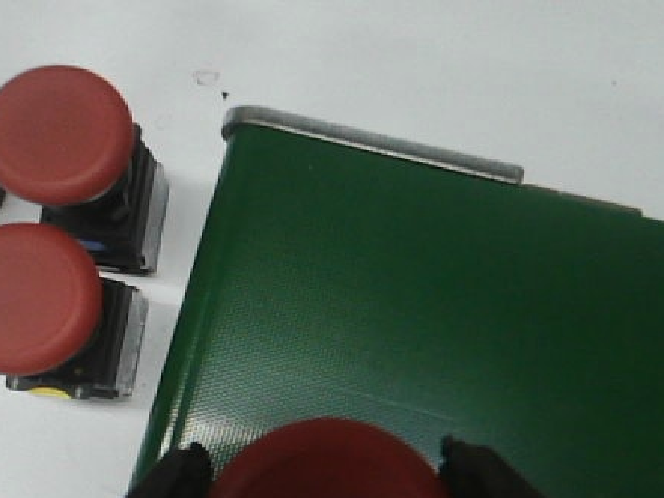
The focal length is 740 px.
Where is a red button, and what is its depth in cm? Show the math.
Position in the image: (21, 292)
Edges: (20, 223), (20, 373)
Apparent size = 373 − 223 = 150 px
Real size ≈ 3.7 cm
Depth = focal length × real size / apparent size = 740 × 3.7 / 150 = 18.3 cm
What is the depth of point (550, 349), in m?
0.188
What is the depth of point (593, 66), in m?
0.280
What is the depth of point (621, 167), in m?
0.272
